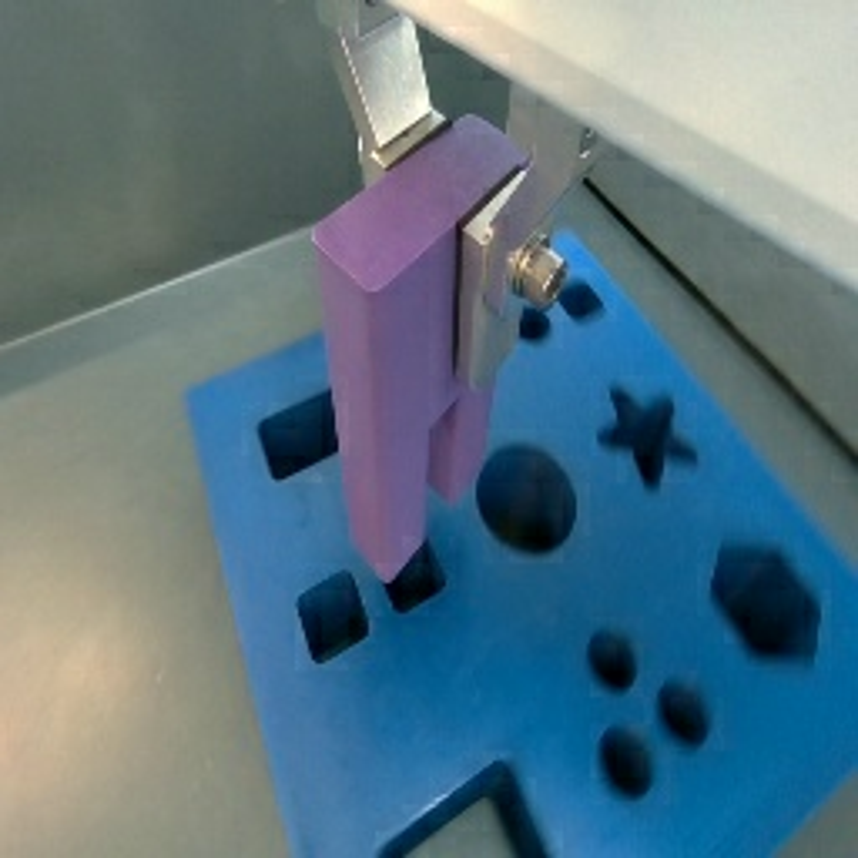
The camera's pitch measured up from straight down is 39 degrees.
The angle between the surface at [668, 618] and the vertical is 90 degrees.
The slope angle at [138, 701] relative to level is 0 degrees.
